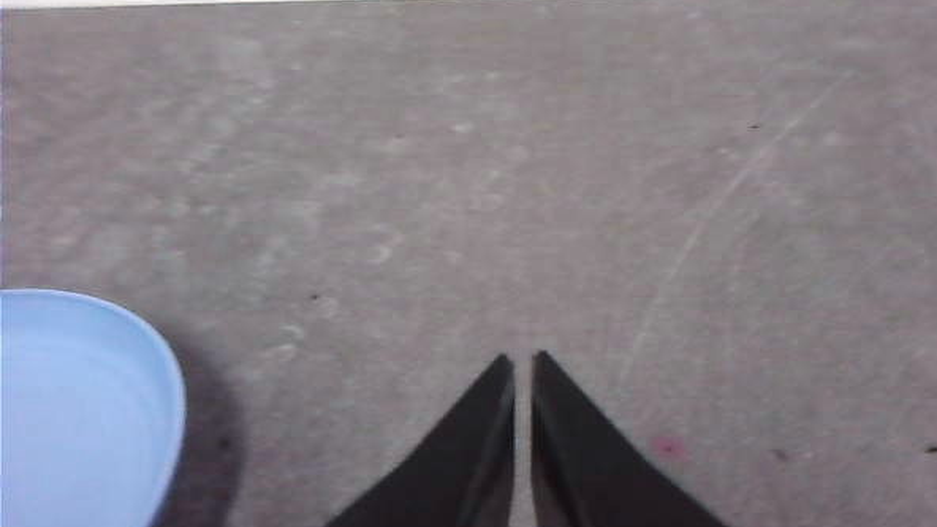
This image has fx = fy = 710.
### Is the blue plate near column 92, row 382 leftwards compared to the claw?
yes

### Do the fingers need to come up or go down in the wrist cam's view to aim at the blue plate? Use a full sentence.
For pointing at the blue plate, the required shift in the wrist image is down.

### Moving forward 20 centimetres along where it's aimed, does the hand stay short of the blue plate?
no

